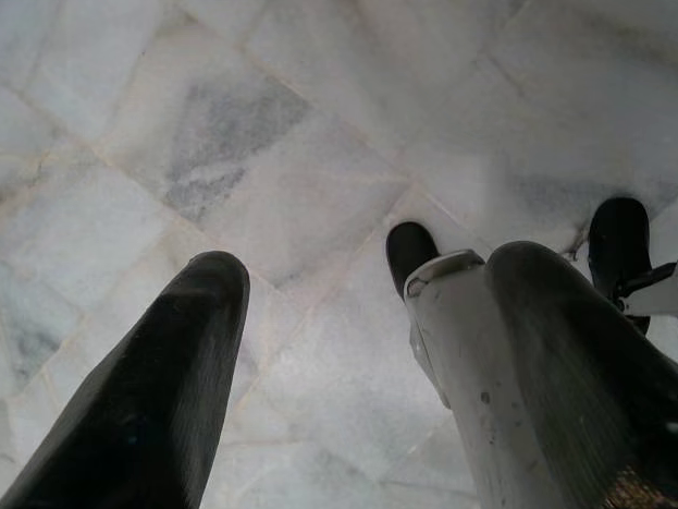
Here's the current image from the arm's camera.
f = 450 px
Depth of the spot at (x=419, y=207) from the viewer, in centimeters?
62.0 cm
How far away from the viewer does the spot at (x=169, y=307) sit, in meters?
0.072 m
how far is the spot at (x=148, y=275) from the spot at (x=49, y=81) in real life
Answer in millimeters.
331 mm
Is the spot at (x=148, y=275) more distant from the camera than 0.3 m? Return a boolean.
true
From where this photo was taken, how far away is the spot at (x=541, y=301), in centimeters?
8.0 cm
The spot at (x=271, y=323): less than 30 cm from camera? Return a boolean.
false
